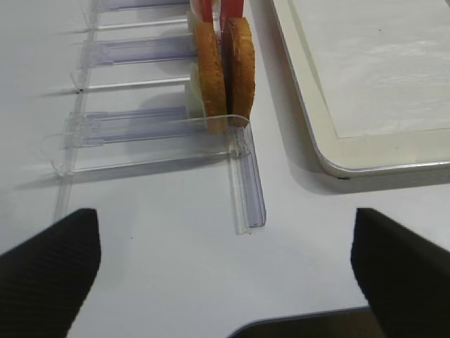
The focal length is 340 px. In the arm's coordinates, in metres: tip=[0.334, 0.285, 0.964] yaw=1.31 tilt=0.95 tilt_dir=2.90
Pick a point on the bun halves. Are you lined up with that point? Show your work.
Bun halves: pixel (242, 67)
Spot straight below the gripper: (231, 311)
Error right in the picture ~ 0.012 m
Error up in the picture ~ 0.158 m
Picture right, in the arm's axes = (cos(yaw), sin(yaw)) = (cos(1.31), sin(1.31)) = (0.258, 0.966)
Picture up, in the arm's axes = (-sin(yaw), cos(yaw)) = (-0.966, 0.258)
Move = error right * picture right + error up * picture up = 0.012 * (0.258, 0.966) + 0.158 * (-0.966, 0.258) = (-0.150, 0.052) m
New position = tip + move = (0.334, 0.285) + (-0.150, 0.052) = (0.184, 0.337) m
Length of the move = sqrt((-0.150)**2 + 0.052**2) = 0.159 m
Lined up (within 0.02 m)? 0.159 >= 0.02, so no
